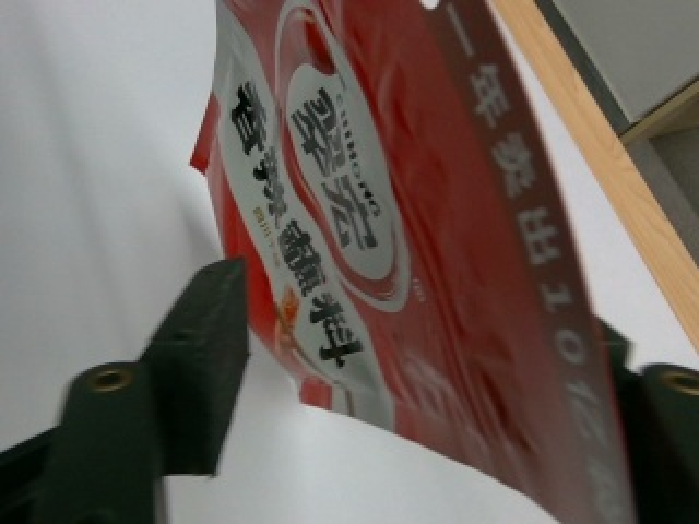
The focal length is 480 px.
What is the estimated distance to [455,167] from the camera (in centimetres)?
6.8

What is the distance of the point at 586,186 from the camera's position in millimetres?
420

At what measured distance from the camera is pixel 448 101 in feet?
0.213

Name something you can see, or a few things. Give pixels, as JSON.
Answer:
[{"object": "packet", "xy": [385, 219]}]

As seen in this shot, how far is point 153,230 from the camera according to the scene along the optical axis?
28.1 cm

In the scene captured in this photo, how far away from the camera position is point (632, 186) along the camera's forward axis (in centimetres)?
47.0

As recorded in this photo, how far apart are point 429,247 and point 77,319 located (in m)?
0.235

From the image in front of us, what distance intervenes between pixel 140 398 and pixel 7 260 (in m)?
0.244

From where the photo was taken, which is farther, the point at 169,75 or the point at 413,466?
the point at 169,75

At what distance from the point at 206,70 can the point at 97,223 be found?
0.462 ft

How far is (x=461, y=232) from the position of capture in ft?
0.235

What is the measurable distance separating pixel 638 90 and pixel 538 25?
1053 millimetres

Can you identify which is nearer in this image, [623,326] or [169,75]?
[169,75]

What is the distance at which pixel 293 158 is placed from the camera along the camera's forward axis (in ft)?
0.452

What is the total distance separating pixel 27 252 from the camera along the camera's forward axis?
252 mm

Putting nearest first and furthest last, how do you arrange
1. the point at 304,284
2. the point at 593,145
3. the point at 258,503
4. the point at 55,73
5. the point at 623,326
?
1. the point at 304,284
2. the point at 258,503
3. the point at 55,73
4. the point at 623,326
5. the point at 593,145

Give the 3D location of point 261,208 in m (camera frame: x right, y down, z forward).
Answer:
(-0.033, -0.020, 0.177)

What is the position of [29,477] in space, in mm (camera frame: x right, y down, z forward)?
(-44, 30, 63)
